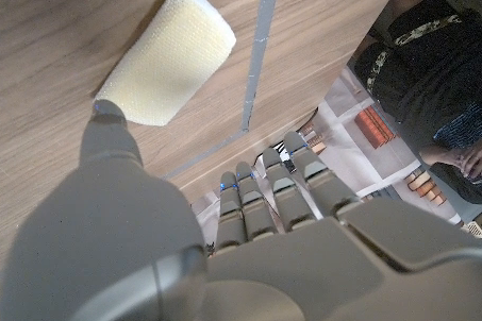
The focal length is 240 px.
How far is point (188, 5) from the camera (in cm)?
15.3
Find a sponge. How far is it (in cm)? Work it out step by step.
Pixel: (179, 52)
Opposite edges: (131, 120), (210, 4)
Size in the image = √((210 - 131)² + (120 - 4)²) = 140 px
Real size ≈ 10.5 cm
Depth = focal length × real size / size in the image = 240 × 10.5 / 140 = 18.0 cm
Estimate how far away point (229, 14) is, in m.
0.191
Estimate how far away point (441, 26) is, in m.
1.004
